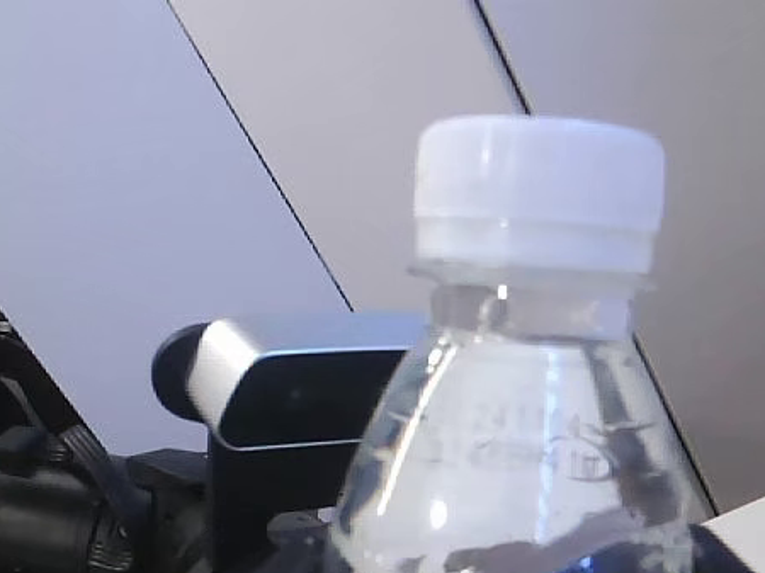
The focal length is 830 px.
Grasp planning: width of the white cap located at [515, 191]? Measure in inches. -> About 0.7 in
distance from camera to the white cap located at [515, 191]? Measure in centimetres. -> About 9.8 cm
